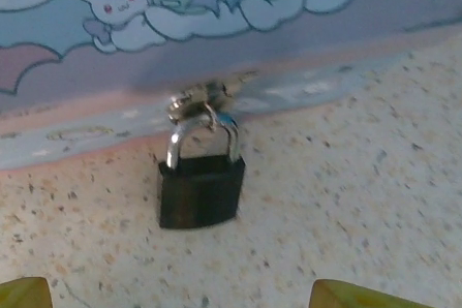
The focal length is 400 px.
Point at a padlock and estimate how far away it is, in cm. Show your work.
Position in the image: (199, 187)
Opposite edges: (159, 168), (244, 168)
Apparent span = 244 - 159 = 85 px
Real span ≈ 3.1 cm
Depth = focal length · real span / apparent span = 400 · 3.1 / 85 = 14.6 cm
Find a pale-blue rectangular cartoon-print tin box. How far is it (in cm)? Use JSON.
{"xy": [23, 35], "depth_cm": 9.7}
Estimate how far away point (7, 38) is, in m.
0.10
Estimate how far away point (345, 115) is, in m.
0.19
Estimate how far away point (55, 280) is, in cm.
15.6
